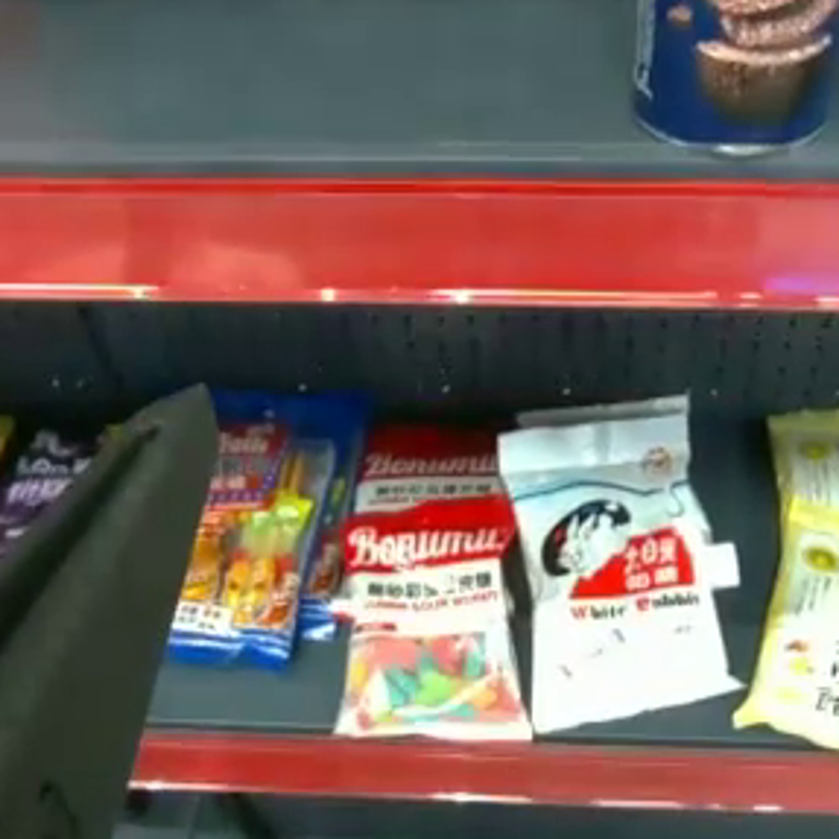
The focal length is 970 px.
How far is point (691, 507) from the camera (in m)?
0.683
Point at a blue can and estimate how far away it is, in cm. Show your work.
Location: (746, 33)
Opposite edges: (638, 29), (836, 42)
Apparent size = sqrt((836 - 638)^2 + (42 - 29)^2) = 198 px
True size ≈ 6.0 cm
Distance = focal length * true size / apparent size = 970 * 6.0 / 198 = 29.4 cm
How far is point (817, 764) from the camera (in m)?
0.609
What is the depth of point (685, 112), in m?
0.304
